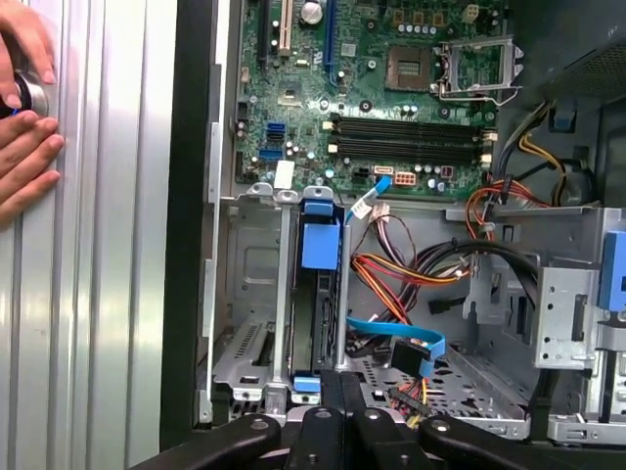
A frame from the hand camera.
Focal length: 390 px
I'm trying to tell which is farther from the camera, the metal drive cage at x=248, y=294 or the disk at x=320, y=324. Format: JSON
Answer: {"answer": "metal drive cage"}
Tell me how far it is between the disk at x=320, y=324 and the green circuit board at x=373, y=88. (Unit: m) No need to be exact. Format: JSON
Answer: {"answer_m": 0.24}
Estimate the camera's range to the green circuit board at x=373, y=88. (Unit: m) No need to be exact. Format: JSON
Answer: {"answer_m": 0.36}
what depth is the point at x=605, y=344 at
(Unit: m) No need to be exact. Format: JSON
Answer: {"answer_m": 0.23}
